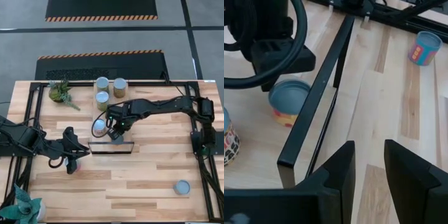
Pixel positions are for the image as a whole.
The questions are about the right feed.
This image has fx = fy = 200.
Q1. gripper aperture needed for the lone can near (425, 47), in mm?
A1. Around 55 millimetres across.

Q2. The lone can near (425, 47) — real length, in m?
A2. It's about 0.085 metres long.

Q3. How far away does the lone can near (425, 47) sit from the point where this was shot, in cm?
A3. About 47.2 centimetres from the camera.

